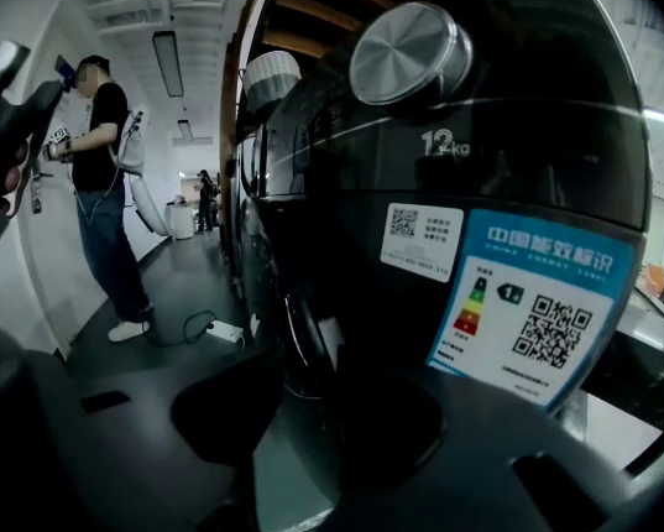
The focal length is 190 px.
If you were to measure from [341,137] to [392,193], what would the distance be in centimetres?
5.9

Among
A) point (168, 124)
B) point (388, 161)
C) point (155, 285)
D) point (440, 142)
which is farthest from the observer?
point (168, 124)

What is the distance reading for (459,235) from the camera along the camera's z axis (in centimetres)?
7.1

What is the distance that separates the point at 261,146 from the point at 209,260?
2306 millimetres

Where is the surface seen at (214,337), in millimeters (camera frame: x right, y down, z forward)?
(-661, 416, 916)

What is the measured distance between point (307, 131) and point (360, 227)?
0.114 meters

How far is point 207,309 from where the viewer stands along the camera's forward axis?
3.768 ft

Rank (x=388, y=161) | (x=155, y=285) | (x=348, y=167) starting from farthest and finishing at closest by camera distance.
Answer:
(x=155, y=285) > (x=348, y=167) > (x=388, y=161)

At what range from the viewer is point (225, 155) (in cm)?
138.4

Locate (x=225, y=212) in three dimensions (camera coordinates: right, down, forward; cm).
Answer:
(-101.8, -51.6, 158.5)

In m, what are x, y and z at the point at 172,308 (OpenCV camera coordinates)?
(-1.172, 0.334, 1.095)

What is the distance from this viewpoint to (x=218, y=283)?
1.539 meters

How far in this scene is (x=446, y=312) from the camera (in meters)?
0.079

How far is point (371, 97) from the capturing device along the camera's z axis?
2.98 inches

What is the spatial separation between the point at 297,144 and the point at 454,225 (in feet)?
0.565

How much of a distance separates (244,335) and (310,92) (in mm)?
1110

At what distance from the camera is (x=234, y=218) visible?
100.4 cm

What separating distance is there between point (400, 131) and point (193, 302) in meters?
1.610

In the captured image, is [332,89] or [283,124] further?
[283,124]

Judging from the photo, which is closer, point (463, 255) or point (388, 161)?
point (463, 255)

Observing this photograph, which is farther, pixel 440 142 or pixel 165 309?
pixel 165 309

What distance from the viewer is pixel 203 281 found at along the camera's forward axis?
1.549 metres

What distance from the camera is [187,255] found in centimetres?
222.6
